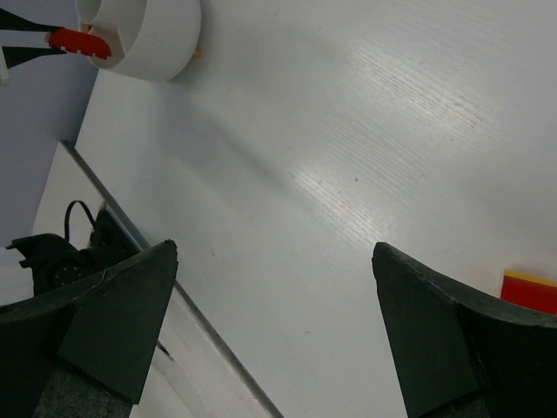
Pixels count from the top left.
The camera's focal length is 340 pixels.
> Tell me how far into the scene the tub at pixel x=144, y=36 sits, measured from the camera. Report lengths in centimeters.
37
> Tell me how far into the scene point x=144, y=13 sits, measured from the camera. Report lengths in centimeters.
40
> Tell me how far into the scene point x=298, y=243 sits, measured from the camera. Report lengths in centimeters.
38
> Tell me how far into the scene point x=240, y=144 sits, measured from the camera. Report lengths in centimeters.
42
